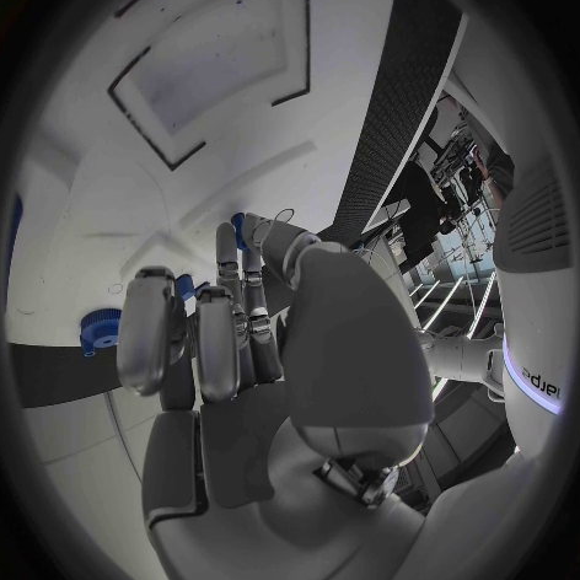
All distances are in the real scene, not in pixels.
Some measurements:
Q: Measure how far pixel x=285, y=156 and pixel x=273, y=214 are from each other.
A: Pixel x=285, y=156 and pixel x=273, y=214 sit about 5.5 centimetres from each other.
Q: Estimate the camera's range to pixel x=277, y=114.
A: In this image, the depth of pixel x=277, y=114 is roughly 7.3 centimetres.
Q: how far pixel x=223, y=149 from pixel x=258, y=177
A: The distance from pixel x=223, y=149 to pixel x=258, y=177 is 3.4 centimetres.
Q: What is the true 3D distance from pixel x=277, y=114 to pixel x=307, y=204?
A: In the real scene, pixel x=277, y=114 and pixel x=307, y=204 are separated by 10.4 centimetres, point to point.
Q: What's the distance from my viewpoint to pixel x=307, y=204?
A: The estimated depth of pixel x=307, y=204 from the camera is 17.3 centimetres.
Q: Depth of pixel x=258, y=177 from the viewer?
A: The distance between the camera and pixel x=258, y=177 comes out to 10.6 centimetres.
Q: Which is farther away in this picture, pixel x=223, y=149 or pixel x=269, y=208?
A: Between pixel x=269, y=208 and pixel x=223, y=149, the one that lies farther from the camera is pixel x=269, y=208.
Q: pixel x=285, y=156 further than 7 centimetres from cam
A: yes
